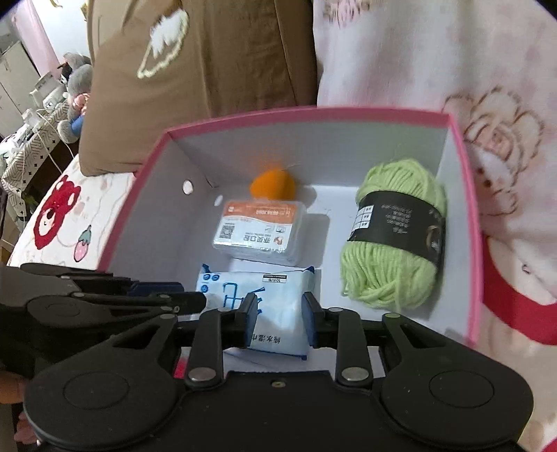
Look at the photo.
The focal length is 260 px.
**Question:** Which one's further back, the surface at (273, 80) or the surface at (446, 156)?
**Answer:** the surface at (273, 80)

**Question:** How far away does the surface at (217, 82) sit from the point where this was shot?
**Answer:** around 24.3 cm

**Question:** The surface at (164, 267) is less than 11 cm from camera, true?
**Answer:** no

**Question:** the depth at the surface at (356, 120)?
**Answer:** around 18.5 cm

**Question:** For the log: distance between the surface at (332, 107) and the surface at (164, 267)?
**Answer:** around 24.0 cm

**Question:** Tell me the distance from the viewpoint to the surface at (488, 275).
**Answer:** around 18.3 cm

